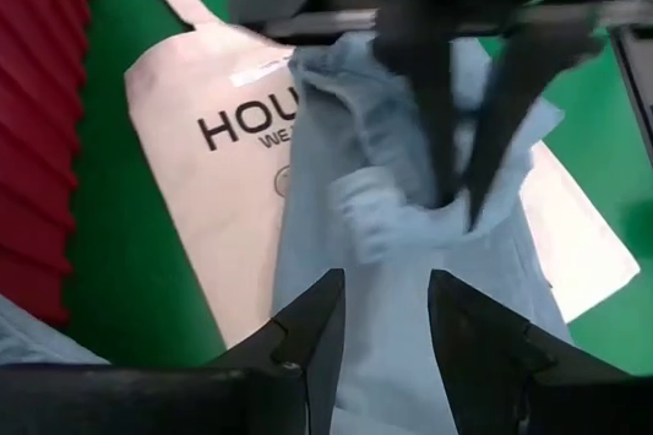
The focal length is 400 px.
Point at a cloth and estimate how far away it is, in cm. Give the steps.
Position in the image: (328, 230)
Edges: (282, 234), (529, 234)
Size in the image = 529 − 282 = 247 px
Physical size ≈ 19.4 cm
Depth = focal length × physical size ÷ size in the image = 400 × 19.4 ÷ 247 = 31.4 cm
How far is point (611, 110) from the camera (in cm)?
37.0
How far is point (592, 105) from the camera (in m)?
0.369
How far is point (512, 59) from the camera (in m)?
0.139
